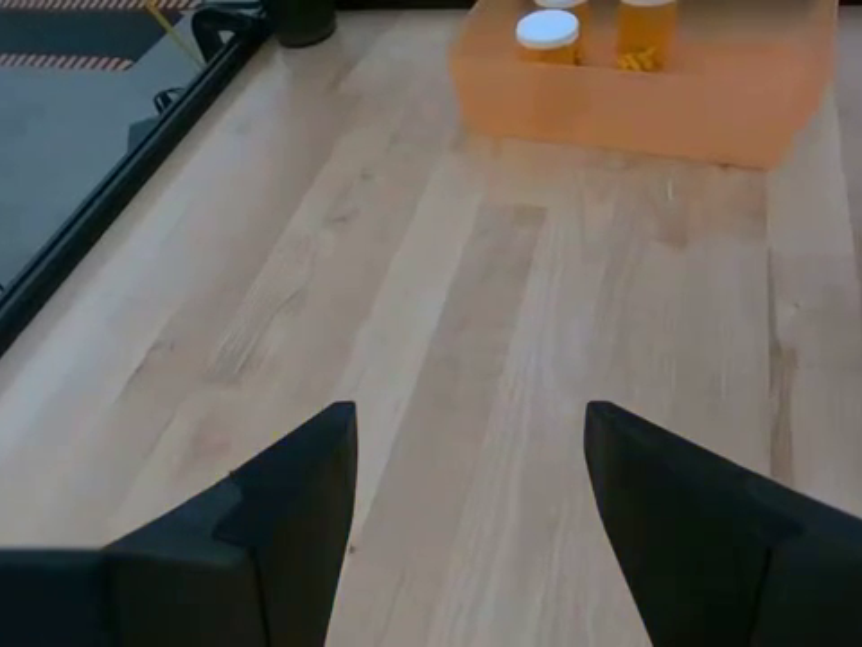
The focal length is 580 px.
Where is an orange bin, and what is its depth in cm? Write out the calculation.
Location: (722, 108)
Endpoints: (455, 84), (826, 84)
Size in the image = 826 - 455 = 371 px
Actual size: about 23.7 cm
Distance = focal length * actual size / size in the image = 580 * 23.7 / 371 = 37.1 cm
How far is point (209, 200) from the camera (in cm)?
47.5
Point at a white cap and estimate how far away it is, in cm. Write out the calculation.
Location: (546, 27)
Endpoints: (516, 29), (577, 29)
Size in the image = 577 - 516 = 61 px
Actual size: about 4.4 cm
Distance = focal length * actual size / size in the image = 580 * 4.4 / 61 = 41.8 cm
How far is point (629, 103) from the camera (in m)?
0.392
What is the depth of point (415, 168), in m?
0.457
